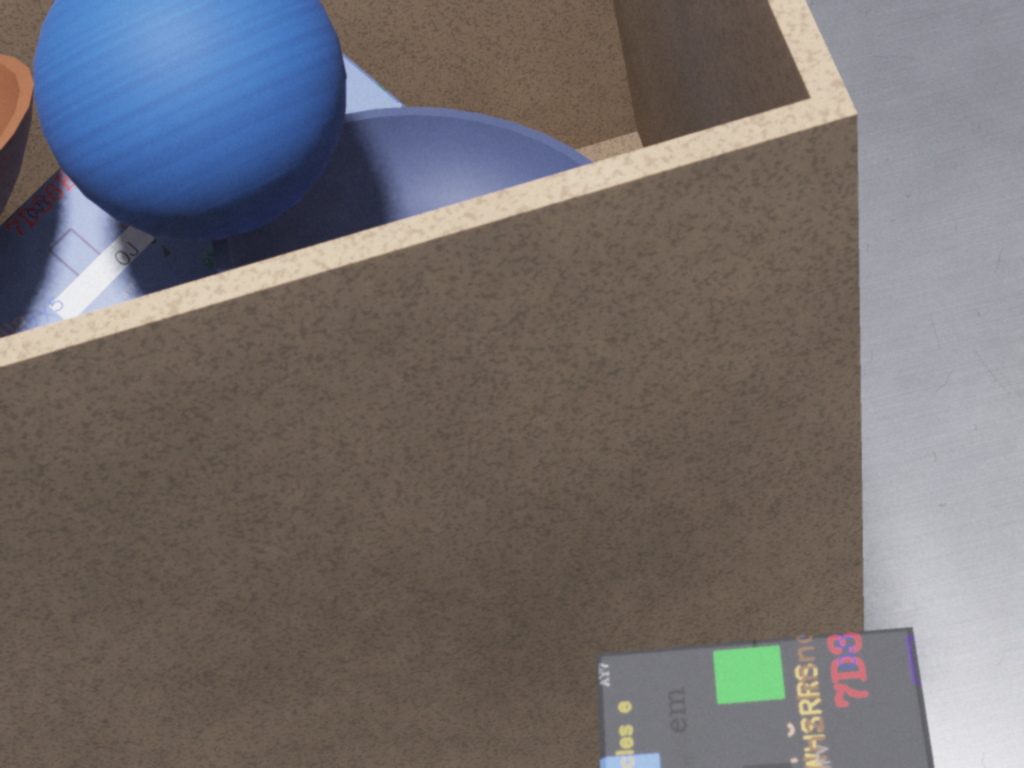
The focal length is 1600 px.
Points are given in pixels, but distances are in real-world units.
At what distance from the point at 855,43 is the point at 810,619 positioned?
0.764 feet

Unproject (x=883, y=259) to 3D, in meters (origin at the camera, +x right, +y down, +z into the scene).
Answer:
(0.104, -0.035, 0.449)

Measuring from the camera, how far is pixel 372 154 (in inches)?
13.64

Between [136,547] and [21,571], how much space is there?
0.018 meters

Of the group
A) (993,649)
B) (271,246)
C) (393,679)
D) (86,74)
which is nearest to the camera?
(86,74)

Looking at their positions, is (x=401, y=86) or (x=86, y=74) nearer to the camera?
(x=86, y=74)

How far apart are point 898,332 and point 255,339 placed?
0.872 feet

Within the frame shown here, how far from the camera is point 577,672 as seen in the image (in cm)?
31.8

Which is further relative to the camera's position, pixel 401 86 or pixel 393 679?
pixel 401 86

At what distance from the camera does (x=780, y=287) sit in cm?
22.4

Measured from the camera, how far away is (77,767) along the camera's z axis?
305mm

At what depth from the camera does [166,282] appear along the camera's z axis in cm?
33.8

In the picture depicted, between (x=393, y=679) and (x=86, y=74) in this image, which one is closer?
(x=86, y=74)

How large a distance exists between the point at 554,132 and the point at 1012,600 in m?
0.190

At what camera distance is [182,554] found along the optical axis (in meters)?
0.249

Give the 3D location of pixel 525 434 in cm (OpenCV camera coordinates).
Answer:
(0.2, 0.8, 24.2)

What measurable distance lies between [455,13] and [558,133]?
61 mm

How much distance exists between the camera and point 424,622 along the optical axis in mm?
286

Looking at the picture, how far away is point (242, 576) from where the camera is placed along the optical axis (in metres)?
0.259

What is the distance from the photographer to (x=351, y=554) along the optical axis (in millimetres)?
260

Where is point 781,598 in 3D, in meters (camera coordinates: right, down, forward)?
(0.052, 0.042, 0.310)

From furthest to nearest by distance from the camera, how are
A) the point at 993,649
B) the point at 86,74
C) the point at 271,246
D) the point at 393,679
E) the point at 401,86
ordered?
the point at 401,86 > the point at 993,649 > the point at 271,246 > the point at 393,679 > the point at 86,74

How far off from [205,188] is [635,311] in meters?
0.094
